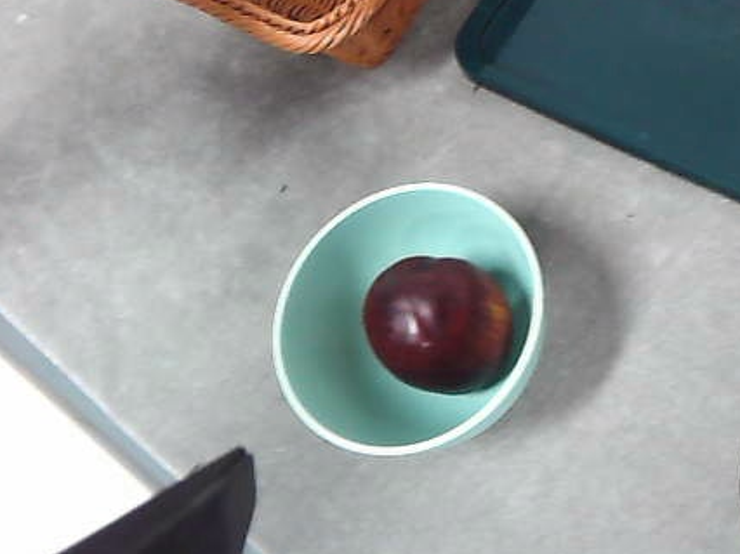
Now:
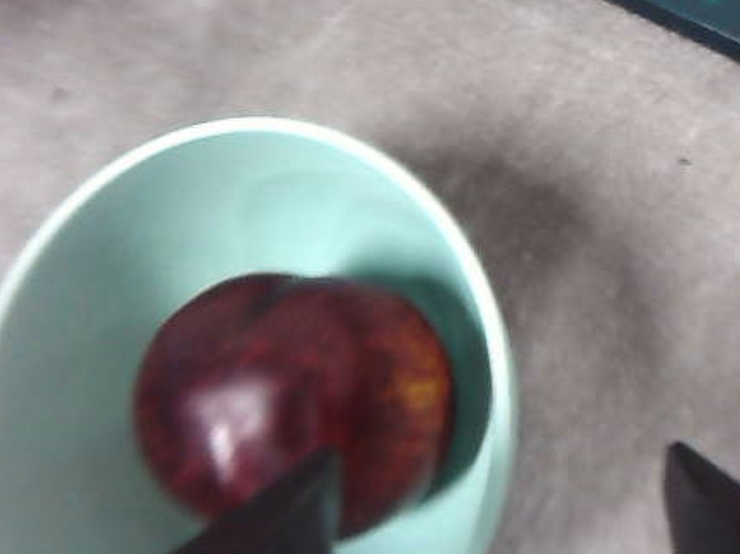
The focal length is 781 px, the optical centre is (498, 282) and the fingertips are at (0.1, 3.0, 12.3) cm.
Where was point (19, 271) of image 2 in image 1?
[299, 263]
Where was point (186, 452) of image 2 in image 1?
[394, 325]
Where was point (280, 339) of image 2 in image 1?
[437, 277]
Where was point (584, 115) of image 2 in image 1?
[580, 193]
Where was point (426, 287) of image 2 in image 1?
[497, 274]
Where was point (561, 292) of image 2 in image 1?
[568, 281]
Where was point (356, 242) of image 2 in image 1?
[462, 251]
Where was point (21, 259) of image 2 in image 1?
[299, 257]
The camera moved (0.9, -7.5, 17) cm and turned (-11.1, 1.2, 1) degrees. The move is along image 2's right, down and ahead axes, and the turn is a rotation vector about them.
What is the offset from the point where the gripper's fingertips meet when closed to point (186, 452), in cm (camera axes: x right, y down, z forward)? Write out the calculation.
Match in image 1: (394, 325)
Lens distortion: small
With the camera's turn undone = (394, 325) rotated by (11.1, -1.2, -1) degrees = (376, 175)
Disparity in y = 175 - 452 = -277 px
Pixels from centre = 175 - 282 = -107 px
Depth = (focal length * move down - pixels from centre * move ahead) / disparity = (781 * (-7.5) - (-107) * 17) / (-277) = (-5857.5 - (-1819)) / (-277) = -4038.5 / (-277) = 14.6 cm
Right of the camera = (x - centre x) * depth / focal length = (186 - 498) * 14.6 / 781 = -5.8 cm
Down from the camera = (y - centre y) * depth / focal length = (452 - 282) * 14.6 / 781 = 3.2 cm
Offset = (right, down, depth) - fingertips = (-5.8, 3.2, 14.6) - (0.1, 3.0, 12.3) = (-5.9, 0.2, 2.3) cm
Would closing now pinch that exact spot? no
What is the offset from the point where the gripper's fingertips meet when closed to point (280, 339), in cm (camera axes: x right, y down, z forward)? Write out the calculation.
Match in image 1: (437, 277)
Lens distortion: small
With the camera's turn undone = (437, 277) rotated by (11.1, -1.2, -1) degrees = (418, 125)
Disparity in y = 125 - 339 = -214 px
Pixels from centre = 125 - 282 = -157 px
Depth = (focal length * move down - pixels from centre * move ahead) / disparity = (781 * (-7.5) - (-157) * 17) / (-214) = (-5857.5 - (-2669)) / (-214) = -3188.5 / (-214) = 14.9 cm
Right of the camera = (x - centre x) * depth / focal length = (280 - 498) * 14.9 / 781 = -4.2 cm
Down from the camera = (y - centre y) * depth / focal length = (339 - 282) * 14.9 / 781 = 1.1 cm
Offset = (right, down, depth) - fingertips = (-4.2, 1.1, 14.9) - (0.1, 3.0, 12.3) = (-4.3, -1.9, 2.6) cm
Would closing now pinch that exact spot? no
